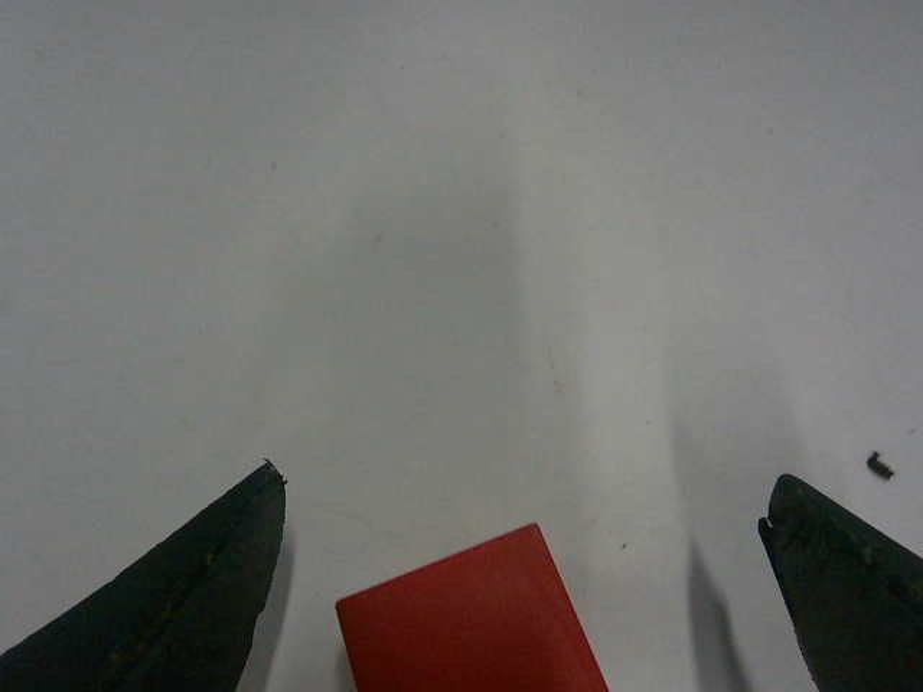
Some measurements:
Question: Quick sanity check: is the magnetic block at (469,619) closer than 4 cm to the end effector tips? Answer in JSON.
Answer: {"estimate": true}

